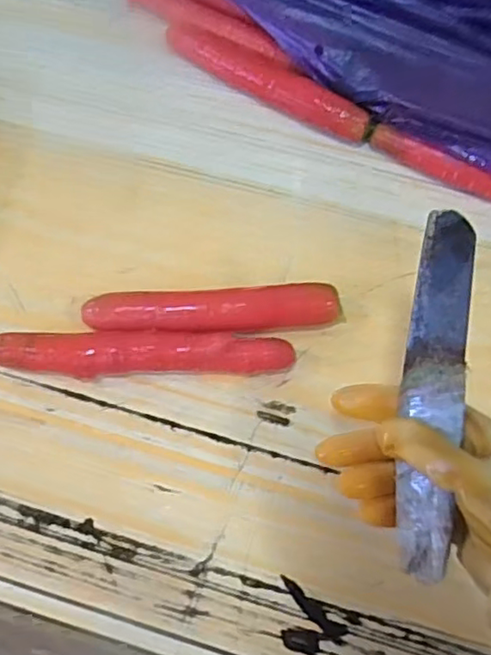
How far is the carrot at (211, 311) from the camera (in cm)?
53.0
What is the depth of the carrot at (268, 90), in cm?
63.1
